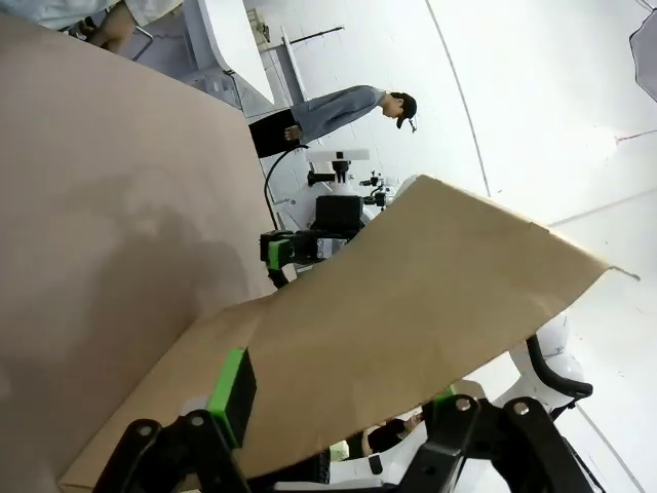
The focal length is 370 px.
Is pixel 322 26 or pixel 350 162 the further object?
pixel 322 26

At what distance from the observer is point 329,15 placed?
3517 mm

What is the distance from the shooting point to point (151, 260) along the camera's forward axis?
290mm

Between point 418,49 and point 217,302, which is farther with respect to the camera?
point 418,49

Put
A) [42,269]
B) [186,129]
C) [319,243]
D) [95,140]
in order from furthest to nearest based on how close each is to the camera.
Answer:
1. [186,129]
2. [319,243]
3. [95,140]
4. [42,269]

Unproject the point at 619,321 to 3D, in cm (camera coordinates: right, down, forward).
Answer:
(351.9, 85.1, 349.1)

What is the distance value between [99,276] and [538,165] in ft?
14.81

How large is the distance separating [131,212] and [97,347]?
122 mm

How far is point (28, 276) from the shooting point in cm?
15.6

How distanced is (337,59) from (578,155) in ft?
9.98

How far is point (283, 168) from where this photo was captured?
3.69m

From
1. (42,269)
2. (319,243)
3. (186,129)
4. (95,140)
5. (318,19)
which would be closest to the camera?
(42,269)

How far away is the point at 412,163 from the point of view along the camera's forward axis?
3.93 meters

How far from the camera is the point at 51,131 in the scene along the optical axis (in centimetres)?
19.1

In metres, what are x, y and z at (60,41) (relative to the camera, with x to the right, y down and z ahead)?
(-0.208, -0.162, 0.198)

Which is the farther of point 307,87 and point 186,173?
point 307,87

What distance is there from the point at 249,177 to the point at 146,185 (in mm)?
358

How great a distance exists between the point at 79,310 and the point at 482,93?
432.9 centimetres

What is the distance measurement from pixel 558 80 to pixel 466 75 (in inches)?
46.44

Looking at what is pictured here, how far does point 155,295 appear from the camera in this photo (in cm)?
28.1

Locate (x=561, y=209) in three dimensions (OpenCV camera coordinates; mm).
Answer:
(2781, -515, 3862)

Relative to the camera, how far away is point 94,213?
0.749ft

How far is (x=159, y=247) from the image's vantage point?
306 mm
